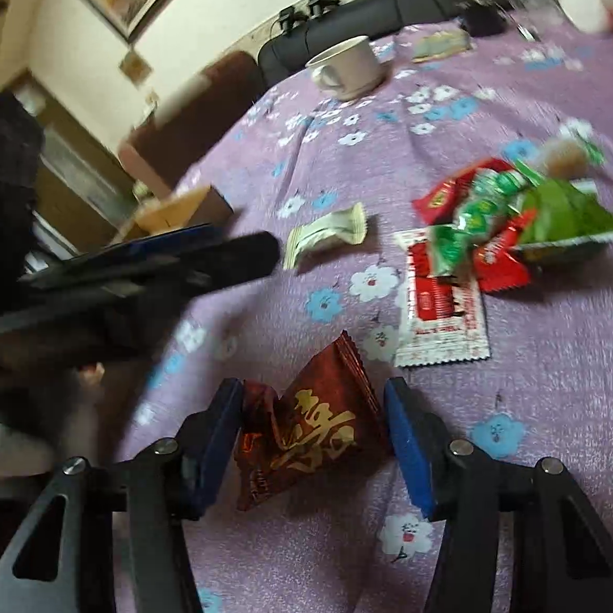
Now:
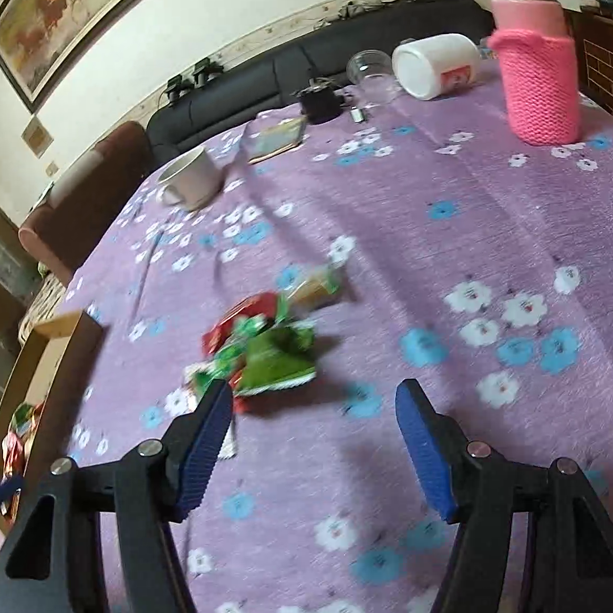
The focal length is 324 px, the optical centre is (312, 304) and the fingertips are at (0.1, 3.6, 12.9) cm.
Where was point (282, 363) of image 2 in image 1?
[588, 214]
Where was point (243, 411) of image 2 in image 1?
[497, 292]
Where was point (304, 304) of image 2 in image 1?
[560, 172]
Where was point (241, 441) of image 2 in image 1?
[499, 336]
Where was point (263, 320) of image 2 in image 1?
[520, 177]
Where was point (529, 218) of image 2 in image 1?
out of view
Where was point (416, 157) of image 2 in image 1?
[607, 77]
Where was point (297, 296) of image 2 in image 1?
[549, 162]
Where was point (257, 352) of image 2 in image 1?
[557, 197]
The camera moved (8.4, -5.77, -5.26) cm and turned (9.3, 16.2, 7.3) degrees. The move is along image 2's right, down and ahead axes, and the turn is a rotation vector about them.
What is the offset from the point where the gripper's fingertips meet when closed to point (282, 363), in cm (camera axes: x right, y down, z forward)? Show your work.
Same point in image 1: (588, 214)
Lens distortion: too large to triangulate
Estimated depth ≈ 16.0 cm
Right of the camera = (x − centre x) × depth / focal length = (282 − 312) × 16.0 / 324 = -1.5 cm
Down from the camera = (y − centre y) × depth / focal length = (363 − 304) × 16.0 / 324 = 2.9 cm
Offset = (right, down, depth) − fingertips = (-1.5, 2.9, 16.0) − (0.1, 3.6, 12.9) = (-1.6, -0.7, 3.1) cm
Between the fingers? no
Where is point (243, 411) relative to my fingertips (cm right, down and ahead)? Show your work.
Same point in image 1: (497, 292)
Lens distortion: too large to triangulate
Estimated depth ≈ 19.0 cm
Right of the camera ≈ -4.3 cm
Down from the camera ≈ 6.6 cm
Offset = (right, down, depth) − fingertips = (-4.3, 6.6, 19.0) − (0.1, 3.6, 12.9) = (-4.4, 3.0, 6.1) cm
Between the fingers? no
